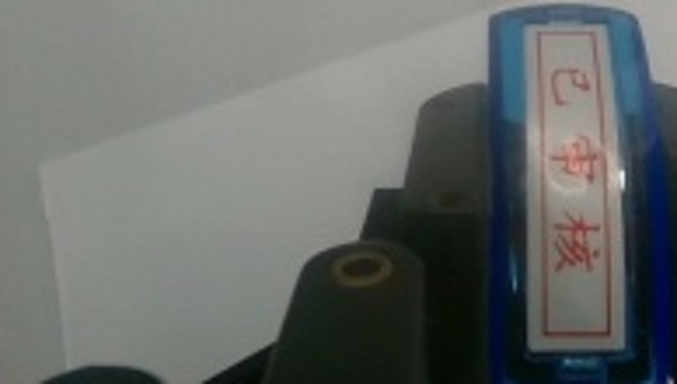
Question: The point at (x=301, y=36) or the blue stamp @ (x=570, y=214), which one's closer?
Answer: the blue stamp @ (x=570, y=214)

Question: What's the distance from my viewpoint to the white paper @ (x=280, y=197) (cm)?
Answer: 14.8 cm

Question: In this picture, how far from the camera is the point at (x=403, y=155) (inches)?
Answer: 5.7 in

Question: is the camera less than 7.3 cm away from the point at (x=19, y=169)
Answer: no

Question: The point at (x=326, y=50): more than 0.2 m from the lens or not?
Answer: no

